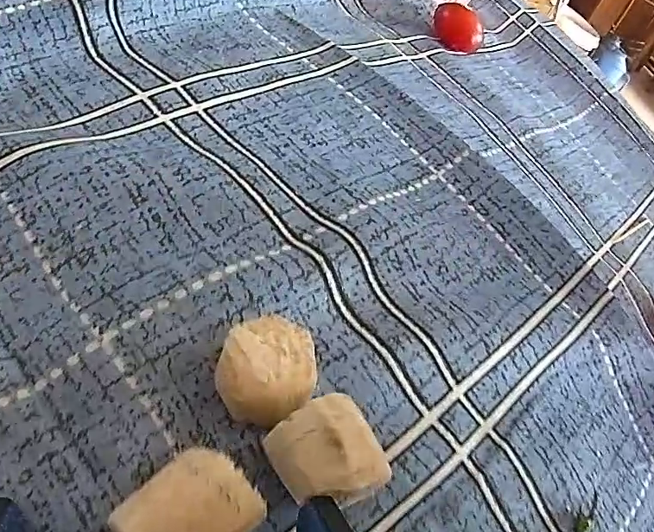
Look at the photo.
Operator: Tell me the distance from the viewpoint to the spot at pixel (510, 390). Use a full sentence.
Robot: The z-distance from the camera to the spot at pixel (510, 390) is 6.9 inches.
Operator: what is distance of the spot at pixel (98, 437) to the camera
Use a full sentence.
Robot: From where the picture was taken, the spot at pixel (98, 437) is about 4.5 inches away.
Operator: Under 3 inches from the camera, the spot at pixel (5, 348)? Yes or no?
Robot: no
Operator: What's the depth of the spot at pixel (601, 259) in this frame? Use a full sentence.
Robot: The spot at pixel (601, 259) is at a depth of 9.7 inches.
